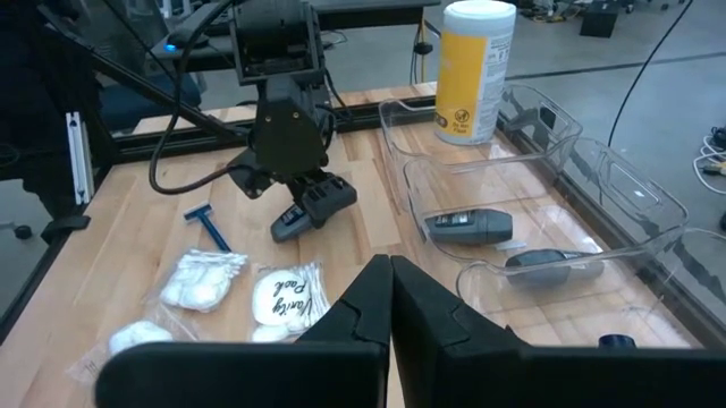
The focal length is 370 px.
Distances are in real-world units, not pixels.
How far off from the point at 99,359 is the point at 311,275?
0.233m

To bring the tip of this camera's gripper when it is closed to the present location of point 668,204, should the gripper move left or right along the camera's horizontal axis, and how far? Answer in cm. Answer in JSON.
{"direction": "right", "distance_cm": 30.4}

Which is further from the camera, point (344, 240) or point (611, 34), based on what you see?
point (611, 34)

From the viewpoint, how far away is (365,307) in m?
0.071

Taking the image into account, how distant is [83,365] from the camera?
0.375 meters

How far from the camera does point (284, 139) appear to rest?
334mm

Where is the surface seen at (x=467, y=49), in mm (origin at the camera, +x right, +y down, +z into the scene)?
(163, -237, 551)

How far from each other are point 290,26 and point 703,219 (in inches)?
83.07

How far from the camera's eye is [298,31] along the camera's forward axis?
1.120ft

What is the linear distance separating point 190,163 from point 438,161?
44.1 centimetres

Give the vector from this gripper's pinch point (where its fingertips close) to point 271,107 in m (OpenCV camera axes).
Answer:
(-0.085, -0.102, 0.198)

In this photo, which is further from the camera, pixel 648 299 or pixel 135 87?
pixel 135 87

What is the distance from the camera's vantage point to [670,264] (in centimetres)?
39.2

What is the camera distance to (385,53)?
10.807 ft

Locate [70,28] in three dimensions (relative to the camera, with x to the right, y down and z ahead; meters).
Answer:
(-0.435, -0.268, 0.547)

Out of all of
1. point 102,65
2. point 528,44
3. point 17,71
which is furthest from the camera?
point 528,44

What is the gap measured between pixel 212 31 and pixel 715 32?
4.653 meters

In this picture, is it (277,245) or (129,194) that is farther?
(129,194)

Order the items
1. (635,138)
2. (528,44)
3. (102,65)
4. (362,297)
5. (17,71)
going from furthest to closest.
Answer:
(528,44) > (635,138) > (17,71) > (102,65) > (362,297)

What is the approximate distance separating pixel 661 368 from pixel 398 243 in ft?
1.483

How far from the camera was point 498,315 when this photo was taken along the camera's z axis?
39.5 centimetres

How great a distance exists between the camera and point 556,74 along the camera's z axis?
9.804ft

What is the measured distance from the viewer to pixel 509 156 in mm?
610

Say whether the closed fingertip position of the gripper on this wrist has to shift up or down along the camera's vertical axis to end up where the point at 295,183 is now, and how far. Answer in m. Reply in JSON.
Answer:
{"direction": "up", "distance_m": 0.046}

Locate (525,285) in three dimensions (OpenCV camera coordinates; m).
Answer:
(0.183, 0.087, 0.402)

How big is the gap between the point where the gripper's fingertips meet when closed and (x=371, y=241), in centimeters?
38.1

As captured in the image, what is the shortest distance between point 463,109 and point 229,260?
0.436 m
